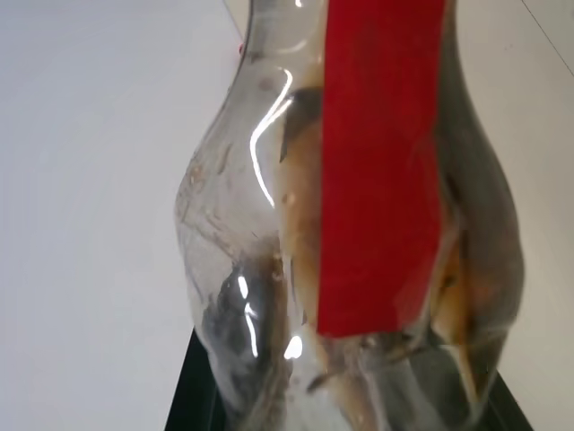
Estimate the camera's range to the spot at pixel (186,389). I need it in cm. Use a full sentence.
Looking through the camera, the spot at pixel (186,389) is about 7 cm away.

